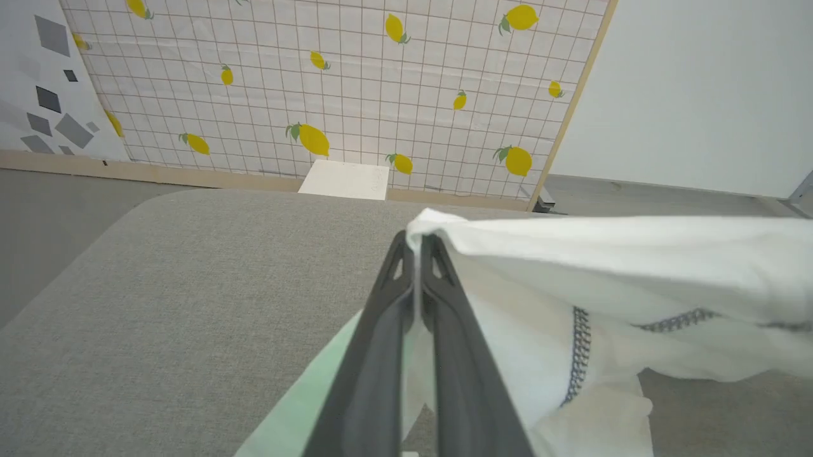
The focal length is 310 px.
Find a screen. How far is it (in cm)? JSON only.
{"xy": [318, 82], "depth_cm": 77.9}
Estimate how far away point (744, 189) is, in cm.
116.4
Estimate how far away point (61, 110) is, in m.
0.81
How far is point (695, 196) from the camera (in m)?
1.23
